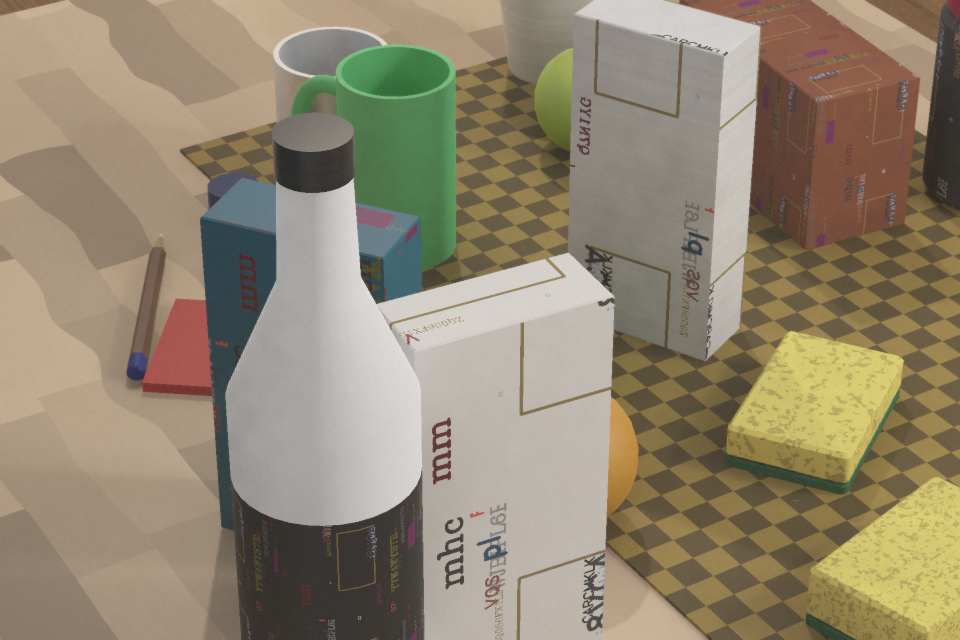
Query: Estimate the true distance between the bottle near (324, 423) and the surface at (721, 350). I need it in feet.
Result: Approx. 1.4 ft.
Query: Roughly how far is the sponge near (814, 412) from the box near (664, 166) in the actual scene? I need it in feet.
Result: Approx. 0.5 ft.
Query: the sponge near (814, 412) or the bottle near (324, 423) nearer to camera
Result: The bottle.
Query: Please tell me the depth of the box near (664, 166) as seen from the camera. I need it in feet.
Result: Approx. 4.1 ft.
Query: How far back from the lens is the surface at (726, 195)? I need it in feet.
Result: Approx. 4.2 ft.
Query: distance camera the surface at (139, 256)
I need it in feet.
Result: Approx. 4.6 ft.
